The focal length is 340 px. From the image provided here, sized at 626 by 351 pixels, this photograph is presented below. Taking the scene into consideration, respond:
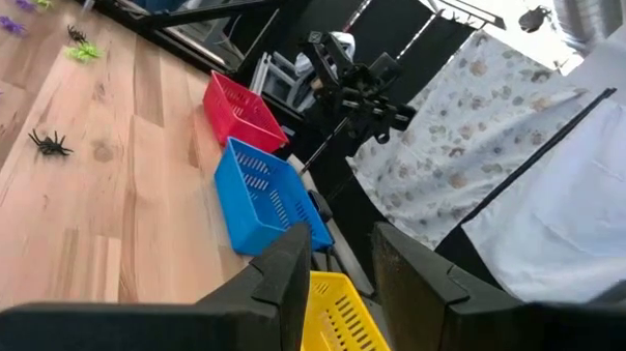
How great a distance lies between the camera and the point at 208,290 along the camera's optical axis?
11.82 inches

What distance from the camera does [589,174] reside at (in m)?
0.934

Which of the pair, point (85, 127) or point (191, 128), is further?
point (191, 128)

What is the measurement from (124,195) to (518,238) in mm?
1055

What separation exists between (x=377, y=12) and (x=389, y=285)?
275.5 cm

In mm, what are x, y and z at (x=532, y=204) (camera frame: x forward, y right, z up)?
(1002, 663, -88)

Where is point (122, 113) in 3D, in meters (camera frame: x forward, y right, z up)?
(0.414, -0.235, 0.077)

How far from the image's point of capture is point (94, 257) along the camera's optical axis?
25.2cm

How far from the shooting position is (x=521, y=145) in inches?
57.48

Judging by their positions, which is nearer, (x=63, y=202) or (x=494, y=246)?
(x=63, y=202)

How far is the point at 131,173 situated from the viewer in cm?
34.5

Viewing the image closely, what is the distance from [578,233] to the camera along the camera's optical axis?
90.5 cm

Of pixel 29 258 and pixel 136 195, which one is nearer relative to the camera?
pixel 29 258

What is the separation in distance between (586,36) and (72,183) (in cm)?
272.0

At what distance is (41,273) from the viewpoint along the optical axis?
219 mm

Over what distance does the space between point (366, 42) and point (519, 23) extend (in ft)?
3.410

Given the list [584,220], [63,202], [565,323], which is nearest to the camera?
[565,323]

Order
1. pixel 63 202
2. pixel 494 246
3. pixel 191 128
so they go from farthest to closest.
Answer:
1. pixel 494 246
2. pixel 191 128
3. pixel 63 202

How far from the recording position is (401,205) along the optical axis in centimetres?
204.0

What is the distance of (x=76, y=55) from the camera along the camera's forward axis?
44.2cm

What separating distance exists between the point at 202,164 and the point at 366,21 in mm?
2451

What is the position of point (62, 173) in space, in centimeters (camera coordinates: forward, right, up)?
(28.9, -21.7, 0.2)

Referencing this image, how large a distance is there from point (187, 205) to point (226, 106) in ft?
0.705
